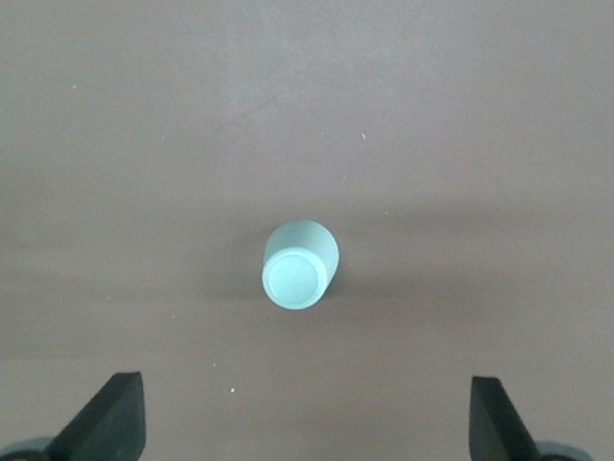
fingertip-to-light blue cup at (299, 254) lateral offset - 0.029 m to the left.
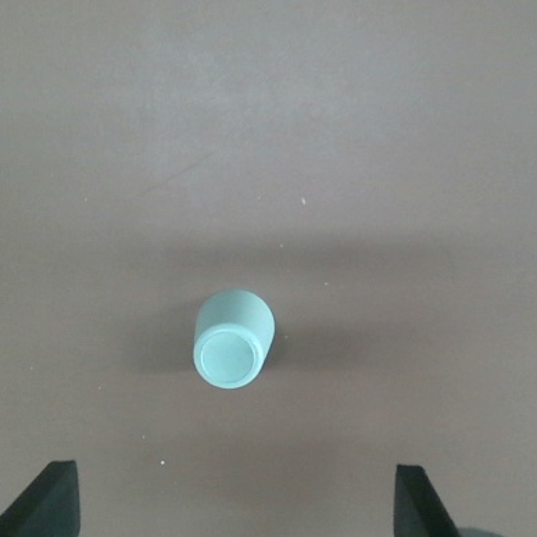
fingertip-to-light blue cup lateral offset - 0.020 m to the left.
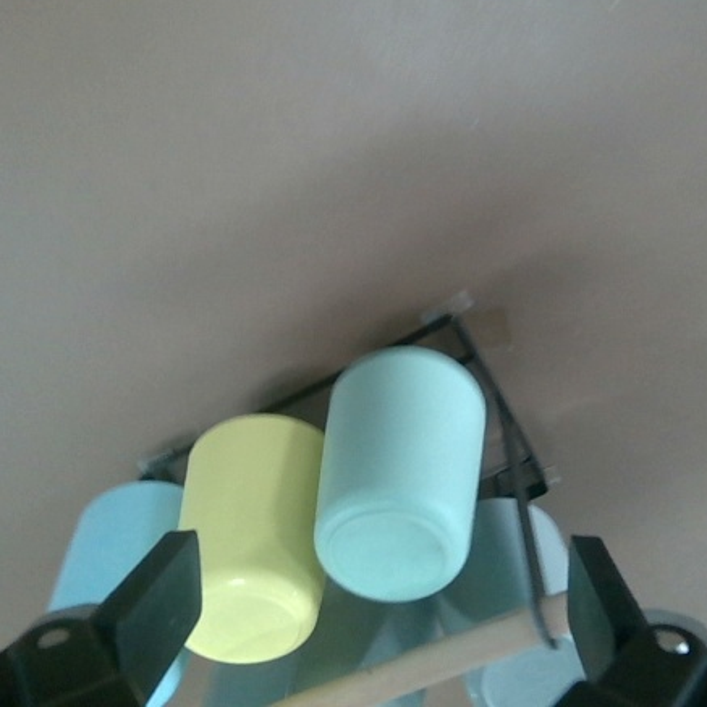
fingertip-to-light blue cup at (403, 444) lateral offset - 0.001 m to the right.
